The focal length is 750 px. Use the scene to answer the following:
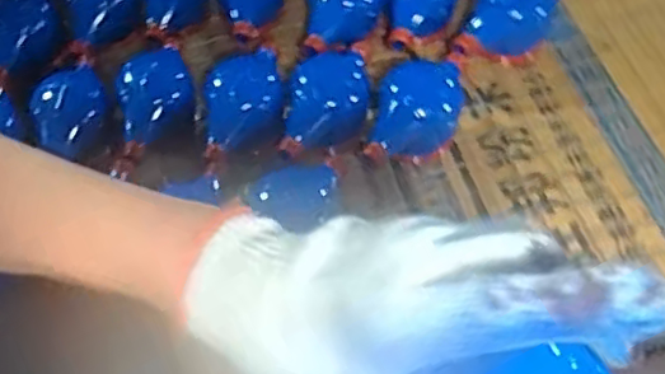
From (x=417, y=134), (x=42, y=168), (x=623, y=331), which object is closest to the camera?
(x=623, y=331)

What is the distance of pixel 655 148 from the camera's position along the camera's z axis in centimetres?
80.5

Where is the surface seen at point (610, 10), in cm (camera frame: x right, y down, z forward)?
(31.8, -20.3, 91.2)

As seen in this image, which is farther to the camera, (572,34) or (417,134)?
(572,34)

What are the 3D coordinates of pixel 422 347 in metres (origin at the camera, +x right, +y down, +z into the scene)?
(0.029, 0.052, 0.247)

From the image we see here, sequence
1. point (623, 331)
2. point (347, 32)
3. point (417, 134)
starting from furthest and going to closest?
point (347, 32), point (417, 134), point (623, 331)

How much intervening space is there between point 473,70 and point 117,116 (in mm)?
395

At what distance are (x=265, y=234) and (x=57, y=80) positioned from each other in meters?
0.527

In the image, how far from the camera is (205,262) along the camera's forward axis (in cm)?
29.8

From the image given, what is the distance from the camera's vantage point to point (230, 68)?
769 mm

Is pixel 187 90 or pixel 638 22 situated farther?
pixel 638 22

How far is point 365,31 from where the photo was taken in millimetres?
848

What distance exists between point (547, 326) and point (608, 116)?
2.123 feet

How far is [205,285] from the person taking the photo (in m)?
0.297

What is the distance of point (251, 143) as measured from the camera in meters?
0.776

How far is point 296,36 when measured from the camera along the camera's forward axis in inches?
34.96

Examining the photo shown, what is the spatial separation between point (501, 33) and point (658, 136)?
191 mm

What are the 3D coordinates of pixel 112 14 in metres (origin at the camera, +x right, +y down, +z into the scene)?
(-0.253, -0.198, 0.840)

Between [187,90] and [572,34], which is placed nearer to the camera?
[187,90]

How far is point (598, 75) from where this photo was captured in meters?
0.850

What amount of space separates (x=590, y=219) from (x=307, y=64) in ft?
1.043

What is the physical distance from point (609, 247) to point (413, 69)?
253 millimetres

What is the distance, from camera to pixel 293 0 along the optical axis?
941 mm
